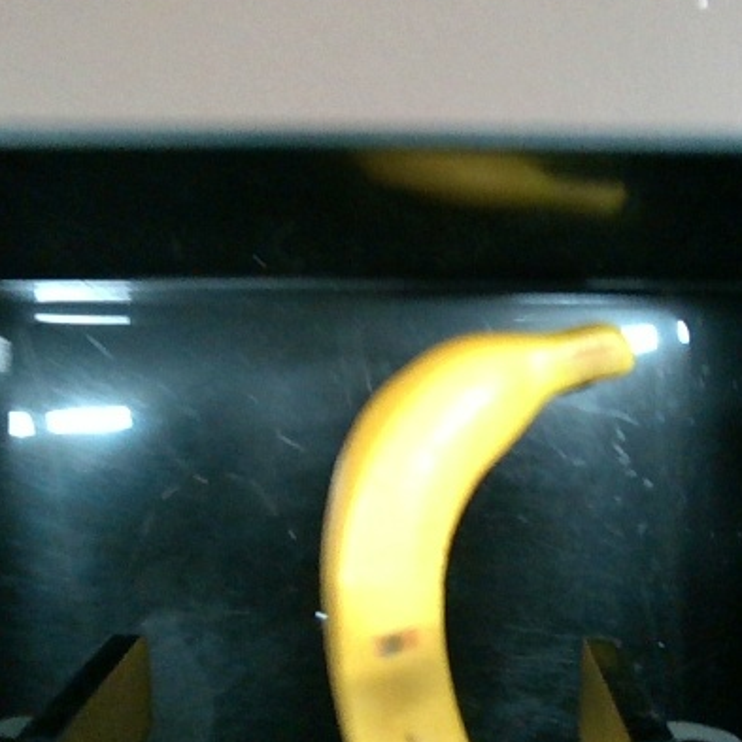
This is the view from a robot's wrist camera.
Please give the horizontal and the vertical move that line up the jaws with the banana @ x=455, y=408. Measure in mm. right by 23 millimeters, up by 57 millimeters
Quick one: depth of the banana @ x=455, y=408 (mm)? approximately 205 millimeters
